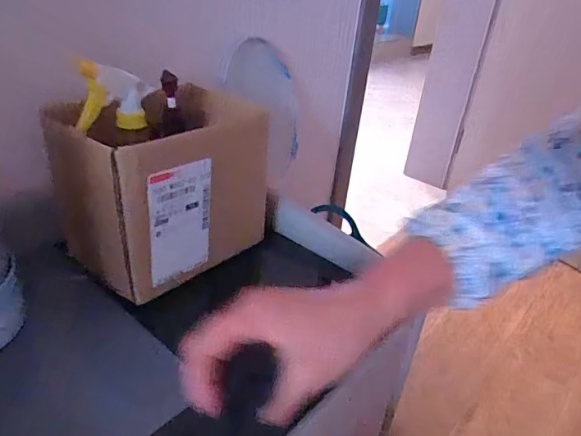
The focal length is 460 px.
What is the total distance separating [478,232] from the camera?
33.1 cm

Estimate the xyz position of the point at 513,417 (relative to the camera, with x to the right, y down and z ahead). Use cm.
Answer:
(44.4, 39.8, 91.0)

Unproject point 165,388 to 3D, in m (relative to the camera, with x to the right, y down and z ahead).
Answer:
(-0.143, 0.196, 0.522)

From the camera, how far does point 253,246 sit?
23.44 inches

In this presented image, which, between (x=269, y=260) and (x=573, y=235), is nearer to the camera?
(x=573, y=235)

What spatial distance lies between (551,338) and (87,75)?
112.8 cm

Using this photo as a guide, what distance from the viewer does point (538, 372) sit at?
40.05 inches

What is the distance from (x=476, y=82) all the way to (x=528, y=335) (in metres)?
0.905

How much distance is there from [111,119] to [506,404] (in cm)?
91.8

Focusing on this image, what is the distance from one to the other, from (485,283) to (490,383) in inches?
29.44

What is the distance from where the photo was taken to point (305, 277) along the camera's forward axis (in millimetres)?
595

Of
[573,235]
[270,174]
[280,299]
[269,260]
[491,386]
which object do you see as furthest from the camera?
[270,174]

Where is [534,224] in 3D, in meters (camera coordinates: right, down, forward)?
(0.179, 0.005, 0.335)

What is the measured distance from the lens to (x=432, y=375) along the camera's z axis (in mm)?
986

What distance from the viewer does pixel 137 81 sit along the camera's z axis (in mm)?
481

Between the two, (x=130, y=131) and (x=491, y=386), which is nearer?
(x=130, y=131)

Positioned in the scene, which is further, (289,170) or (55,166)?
(289,170)

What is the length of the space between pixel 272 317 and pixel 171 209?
0.669ft

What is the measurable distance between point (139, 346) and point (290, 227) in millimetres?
236

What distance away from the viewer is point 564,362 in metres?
1.052

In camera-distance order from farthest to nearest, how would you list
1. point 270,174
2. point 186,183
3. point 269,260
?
1. point 270,174
2. point 269,260
3. point 186,183

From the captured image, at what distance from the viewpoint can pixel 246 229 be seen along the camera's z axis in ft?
1.937

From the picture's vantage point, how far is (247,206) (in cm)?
58.1
